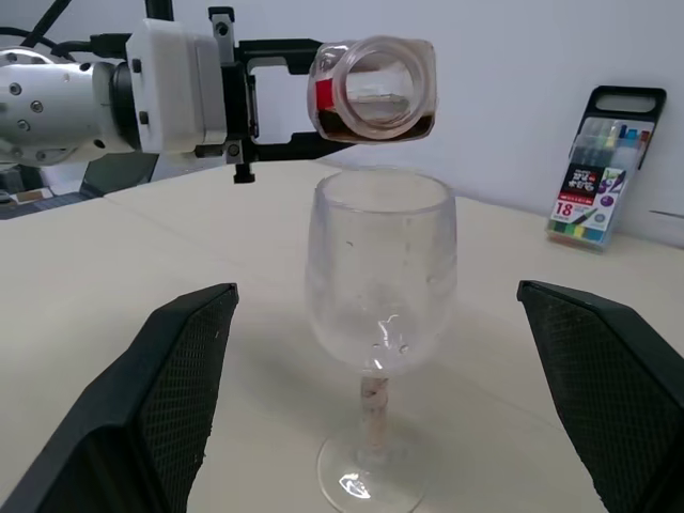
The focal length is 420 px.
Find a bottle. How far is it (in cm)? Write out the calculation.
Position in the image: (374, 84)
Endpoints: (309, 89), (435, 89)
Size in pixels = 435 - 309 = 126 px
True size ≈ 5.4 cm
Depth = focal length * true size / size in pixels = 420 * 5.4 / 126 = 18.0 cm
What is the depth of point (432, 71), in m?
0.170
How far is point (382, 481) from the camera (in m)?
0.247
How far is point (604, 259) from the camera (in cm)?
49.9
